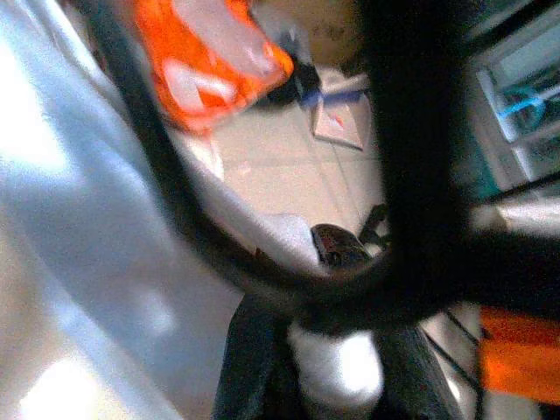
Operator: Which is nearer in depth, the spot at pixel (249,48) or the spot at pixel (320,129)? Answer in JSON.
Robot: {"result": "spot at pixel (249,48)"}
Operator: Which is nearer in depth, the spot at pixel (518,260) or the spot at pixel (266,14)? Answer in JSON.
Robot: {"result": "spot at pixel (518,260)"}
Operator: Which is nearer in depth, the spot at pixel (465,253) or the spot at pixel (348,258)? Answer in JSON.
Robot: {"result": "spot at pixel (465,253)"}
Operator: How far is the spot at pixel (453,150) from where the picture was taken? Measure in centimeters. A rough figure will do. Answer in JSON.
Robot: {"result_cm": 5}
